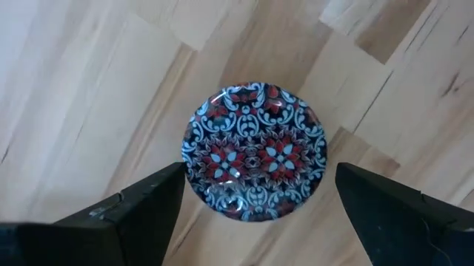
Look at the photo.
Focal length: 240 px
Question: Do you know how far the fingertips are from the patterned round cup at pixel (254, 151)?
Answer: Around 1.3 centimeters

